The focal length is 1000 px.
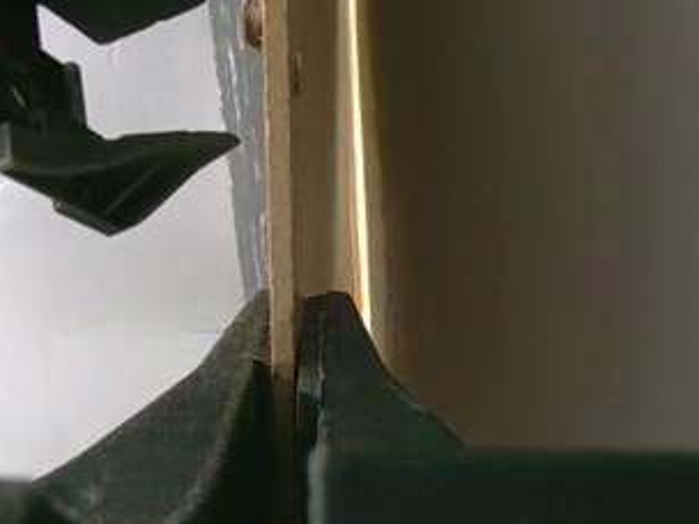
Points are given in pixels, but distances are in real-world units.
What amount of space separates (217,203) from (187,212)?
30 millimetres

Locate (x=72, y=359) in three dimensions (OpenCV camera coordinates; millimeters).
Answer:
(-267, 93, 967)

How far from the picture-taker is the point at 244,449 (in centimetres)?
8.6

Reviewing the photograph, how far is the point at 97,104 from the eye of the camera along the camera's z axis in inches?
35.38

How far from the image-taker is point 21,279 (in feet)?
3.050

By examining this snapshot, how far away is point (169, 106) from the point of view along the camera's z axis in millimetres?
916

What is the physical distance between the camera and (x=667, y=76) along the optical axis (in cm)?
20.5

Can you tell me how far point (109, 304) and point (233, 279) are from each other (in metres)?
0.121

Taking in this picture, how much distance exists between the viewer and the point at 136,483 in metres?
0.078

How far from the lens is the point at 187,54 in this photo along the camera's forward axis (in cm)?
90.5

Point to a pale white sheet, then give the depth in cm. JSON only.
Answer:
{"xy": [658, 47], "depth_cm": 20.6}

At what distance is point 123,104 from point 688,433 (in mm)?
761

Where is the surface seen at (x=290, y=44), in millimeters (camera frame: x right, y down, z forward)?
(-7, -26, 117)

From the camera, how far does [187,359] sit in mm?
997

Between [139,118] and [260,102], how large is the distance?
250mm
